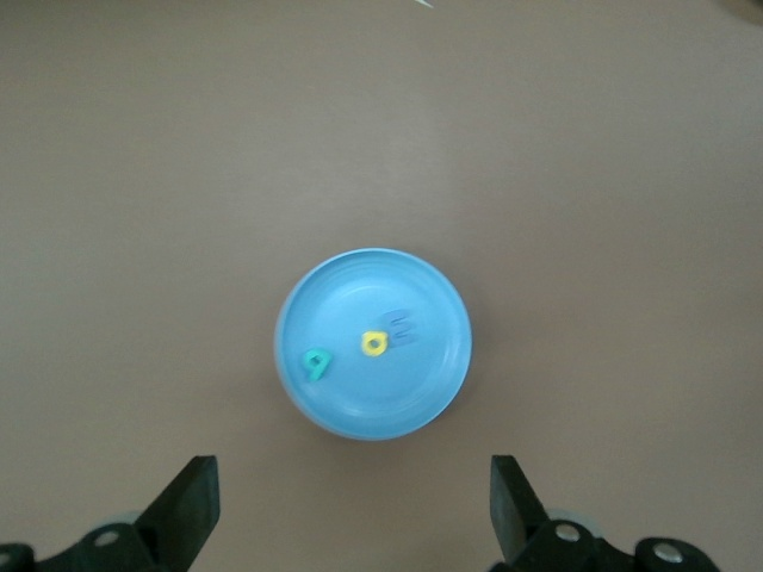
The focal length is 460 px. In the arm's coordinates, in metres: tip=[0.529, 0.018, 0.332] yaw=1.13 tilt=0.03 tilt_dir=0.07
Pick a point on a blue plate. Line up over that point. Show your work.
Blue plate: pixel (374, 330)
Spot straight below the gripper: (371, 315)
Offset right in the picture: about 0.003 m
Offset up in the picture: about -0.016 m
Picture right, in the arm's axes = (cos(yaw), sin(yaw)) = (cos(1.13), sin(1.13)) = (0.427, 0.904)
Picture up, in the arm's axes = (-sin(yaw), cos(yaw)) = (-0.904, 0.427)
Move = offset right * picture right + offset up * picture up = 0.003 * (0.427, 0.904) + (-0.016) * (-0.904, 0.427) = (0.016, -0.004) m
Goal = tip + move = (0.529, 0.018) + (0.016, -0.004) = (0.545, 0.014) m
Length of the move = sqrt(0.016^2 + (-0.004)^2) = 0.016 m
Lined up before moving (within 0.02 m)? 0.016 < 0.02, so yes
